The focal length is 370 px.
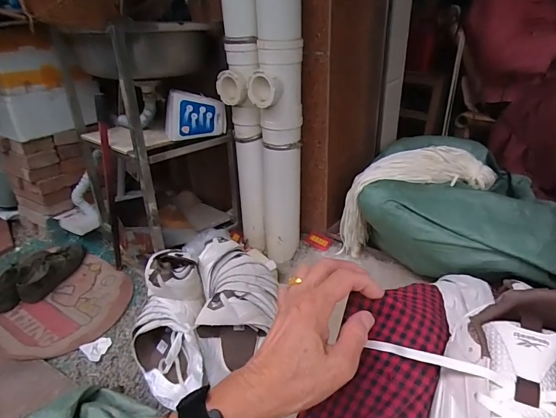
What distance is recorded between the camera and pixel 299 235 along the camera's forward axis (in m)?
1.208

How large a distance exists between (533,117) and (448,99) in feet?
1.024

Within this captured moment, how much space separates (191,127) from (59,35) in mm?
451

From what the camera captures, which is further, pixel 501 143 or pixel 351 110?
pixel 501 143

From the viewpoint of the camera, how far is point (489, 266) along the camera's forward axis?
0.869m

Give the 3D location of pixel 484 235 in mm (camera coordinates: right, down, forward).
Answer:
(469, 60, 843)

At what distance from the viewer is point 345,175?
1.137 m

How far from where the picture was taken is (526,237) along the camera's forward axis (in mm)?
830

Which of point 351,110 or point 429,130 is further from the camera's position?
point 429,130

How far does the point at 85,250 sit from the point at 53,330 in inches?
14.02

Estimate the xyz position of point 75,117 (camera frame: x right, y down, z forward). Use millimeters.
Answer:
(-653, -297, 1199)

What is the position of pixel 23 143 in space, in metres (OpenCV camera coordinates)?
(-0.876, -0.226, 1.277)

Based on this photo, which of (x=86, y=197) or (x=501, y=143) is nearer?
(x=501, y=143)

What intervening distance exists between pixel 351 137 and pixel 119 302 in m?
0.868

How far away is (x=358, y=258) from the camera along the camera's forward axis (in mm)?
1126

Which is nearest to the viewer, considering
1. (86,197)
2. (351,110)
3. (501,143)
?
(351,110)

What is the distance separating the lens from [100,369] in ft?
3.072

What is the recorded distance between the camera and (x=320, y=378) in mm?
278

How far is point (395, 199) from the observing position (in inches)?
34.63

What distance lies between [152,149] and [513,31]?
3.600 ft

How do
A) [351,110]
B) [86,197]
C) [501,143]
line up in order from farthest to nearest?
[86,197]
[501,143]
[351,110]

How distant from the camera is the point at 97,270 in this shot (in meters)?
1.257

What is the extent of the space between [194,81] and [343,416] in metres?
1.035
